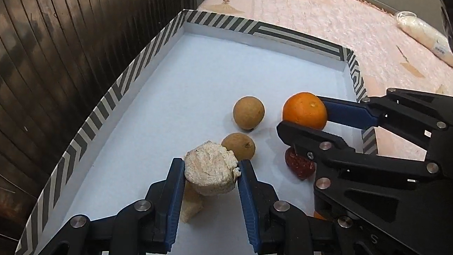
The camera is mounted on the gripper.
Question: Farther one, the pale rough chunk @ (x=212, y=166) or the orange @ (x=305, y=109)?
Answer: orange

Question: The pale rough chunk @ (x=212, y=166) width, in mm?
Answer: 28

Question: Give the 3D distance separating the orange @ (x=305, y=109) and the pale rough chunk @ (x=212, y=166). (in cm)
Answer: 9.7

